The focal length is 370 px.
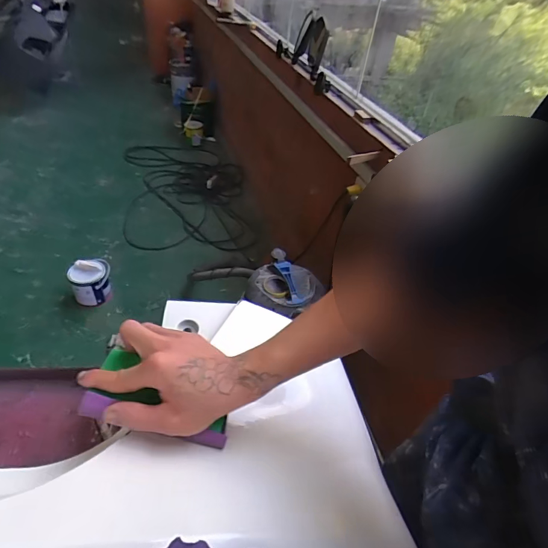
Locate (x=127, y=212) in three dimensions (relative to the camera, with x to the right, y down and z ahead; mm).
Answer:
(-844, -357, 2156)

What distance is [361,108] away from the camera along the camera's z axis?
1.18m

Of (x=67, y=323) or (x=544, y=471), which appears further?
(x=67, y=323)

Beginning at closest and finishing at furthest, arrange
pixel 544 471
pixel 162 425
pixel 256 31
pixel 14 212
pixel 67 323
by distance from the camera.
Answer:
pixel 544 471 → pixel 162 425 → pixel 67 323 → pixel 256 31 → pixel 14 212

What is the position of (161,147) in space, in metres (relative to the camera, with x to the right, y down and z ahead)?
(-0.802, -0.896, 2.652)

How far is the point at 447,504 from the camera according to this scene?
1.410 ft

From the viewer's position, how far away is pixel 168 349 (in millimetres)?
353

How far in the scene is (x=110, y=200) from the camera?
2.20 metres

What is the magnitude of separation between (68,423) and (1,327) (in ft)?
4.54

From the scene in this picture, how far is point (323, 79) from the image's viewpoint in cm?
133.9

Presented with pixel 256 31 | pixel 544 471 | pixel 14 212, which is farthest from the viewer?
pixel 14 212

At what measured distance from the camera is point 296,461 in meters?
0.38

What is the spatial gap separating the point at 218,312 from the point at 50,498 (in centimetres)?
28.8

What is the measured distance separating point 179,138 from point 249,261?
132.1 centimetres

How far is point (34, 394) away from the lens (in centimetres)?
52.8

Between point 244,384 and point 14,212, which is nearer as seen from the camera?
point 244,384

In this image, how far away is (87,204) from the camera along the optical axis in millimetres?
2138

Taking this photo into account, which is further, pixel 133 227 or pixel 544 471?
pixel 133 227

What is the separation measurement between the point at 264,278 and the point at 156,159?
1.72 m

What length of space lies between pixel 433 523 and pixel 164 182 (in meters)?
2.29

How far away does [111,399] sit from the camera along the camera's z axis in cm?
35.0

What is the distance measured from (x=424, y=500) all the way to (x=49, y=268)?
1.87 metres

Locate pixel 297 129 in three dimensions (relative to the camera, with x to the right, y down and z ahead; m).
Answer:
(0.095, -0.593, 1.534)
